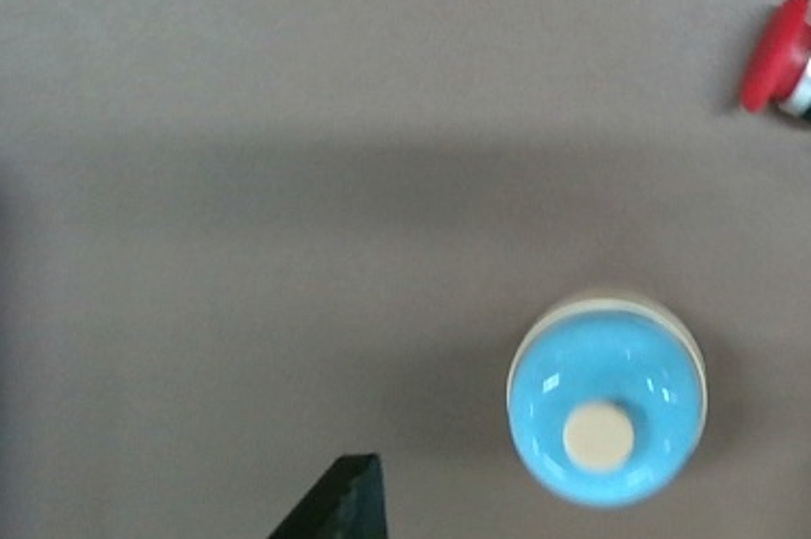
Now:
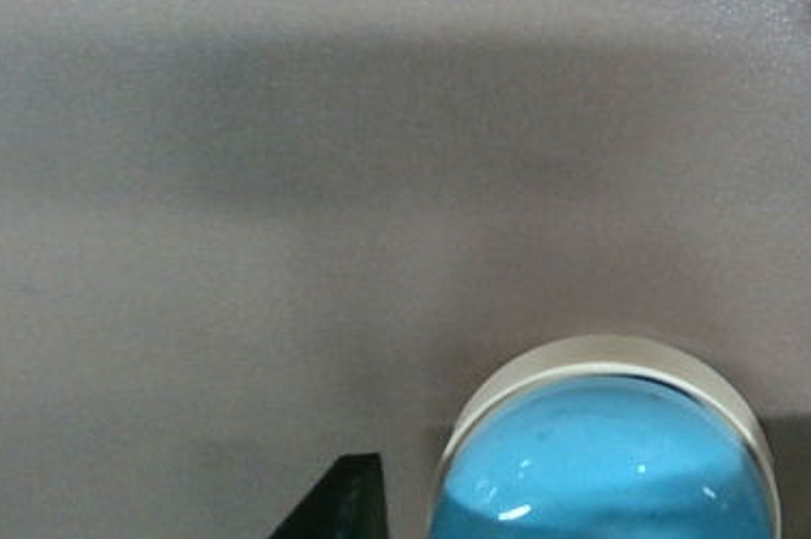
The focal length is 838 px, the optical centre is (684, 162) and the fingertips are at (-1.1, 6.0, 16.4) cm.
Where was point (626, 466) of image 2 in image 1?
[617, 352]
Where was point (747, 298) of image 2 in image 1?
[685, 267]
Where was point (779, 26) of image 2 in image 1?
[697, 115]
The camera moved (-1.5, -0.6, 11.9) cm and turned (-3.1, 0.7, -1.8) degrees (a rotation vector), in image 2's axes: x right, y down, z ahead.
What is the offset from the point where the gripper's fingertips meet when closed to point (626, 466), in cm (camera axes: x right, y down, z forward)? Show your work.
Same point in image 1: (617, 352)
Lens distortion: small
Without the rotation = (617, 352) rotated by (3.1, -0.7, 1.8) degrees = (602, 303)
Disparity in y = 303 − 466 = -163 px
Pixels from centre = 303 − 162 = 141 px
Depth = (focal length × move down − pixels from centre × move ahead) ÷ disparity = (838 × (-0.6) − 141 × 11.9) ÷ (-163) = (-502.8 − 1677.9) ÷ (-163) = -2180.7 ÷ (-163) = 13.4 cm
Right of the camera = (x − centre x) × depth ÷ focal length = (626 − 684) × 13.4 ÷ 838 = -0.9 cm
Down from the camera = (y − centre y) × depth ÷ focal length = (466 − 162) × 13.4 ÷ 838 = 4.9 cm
Offset = (right, down, depth) − fingertips = (-0.9, 4.9, 13.4) − (-1.1, 6.0, 16.4) = (0.2, -1.1, -3.0) cm
Is that point where the fingertips would close? maybe
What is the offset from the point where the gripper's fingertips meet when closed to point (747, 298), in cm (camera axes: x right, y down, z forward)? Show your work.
Same point in image 1: (685, 267)
Lens distortion: small
Without the rotation = (685, 267) rotated by (3.1, -0.7, 1.8) degrees = (672, 221)
Disparity in y = 221 − 298 = -77 px
Pixels from centre = 221 − 162 = 59 px
Depth = (focal length × move down − pixels from centre × move ahead) ÷ disparity = (838 × (-0.6) − 59 × 11.9) ÷ (-77) = (-502.8 − 702.1) ÷ (-77) = -1204.9 ÷ (-77) = 15.6 cm
Right of the camera = (x − centre x) × depth ÷ focal length = (747 − 684) × 15.6 ÷ 838 = 1.2 cm
Down from the camera = (y − centre y) × depth ÷ focal length = (298 − 162) × 15.6 ÷ 838 = 2.5 cm
Offset = (right, down, depth) − fingertips = (1.2, 2.5, 15.6) − (-1.1, 6.0, 16.4) = (2.3, -3.5, -0.8) cm
Is that point where the fingertips would close? no
